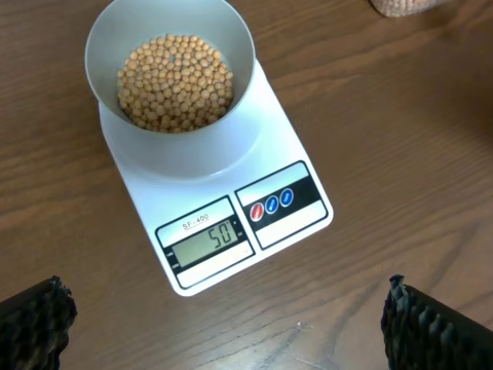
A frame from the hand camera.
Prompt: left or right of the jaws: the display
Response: left

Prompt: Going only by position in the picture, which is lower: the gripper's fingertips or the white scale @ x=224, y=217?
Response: the gripper's fingertips

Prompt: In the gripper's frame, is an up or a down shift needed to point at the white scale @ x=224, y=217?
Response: down

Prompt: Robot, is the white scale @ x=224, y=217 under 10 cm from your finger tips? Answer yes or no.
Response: no

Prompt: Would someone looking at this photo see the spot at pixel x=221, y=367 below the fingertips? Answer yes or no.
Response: yes

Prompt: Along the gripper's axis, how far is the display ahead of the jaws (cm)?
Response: about 16 cm

